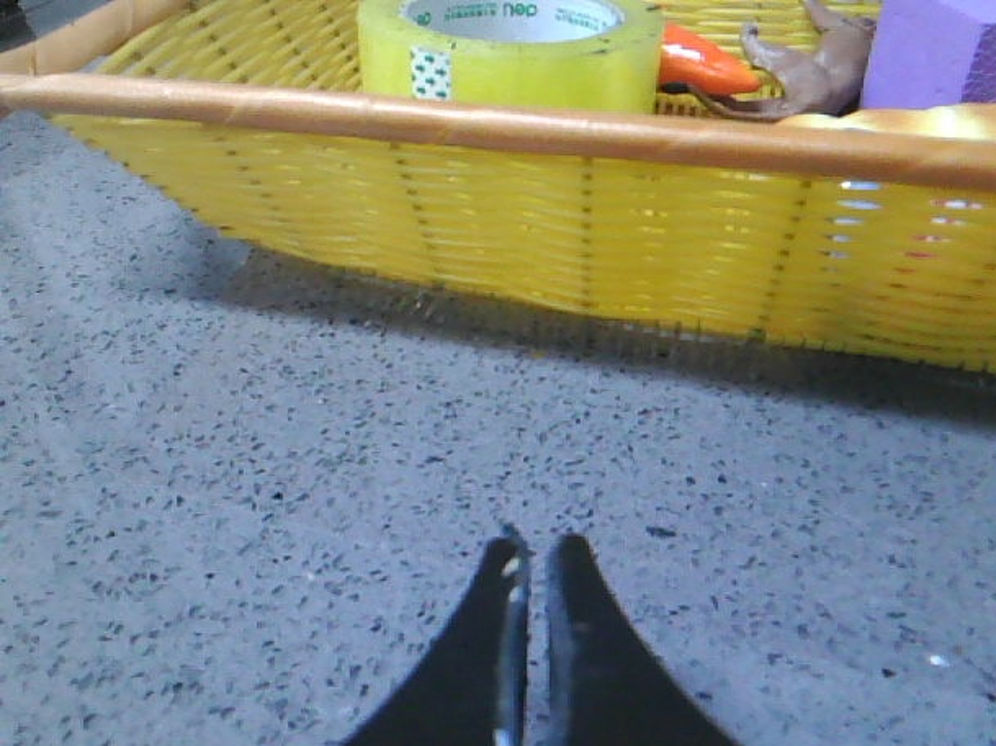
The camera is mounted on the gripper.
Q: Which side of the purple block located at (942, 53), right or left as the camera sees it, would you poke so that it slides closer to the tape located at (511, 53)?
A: right
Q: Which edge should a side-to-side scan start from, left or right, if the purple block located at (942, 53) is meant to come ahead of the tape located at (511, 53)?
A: right
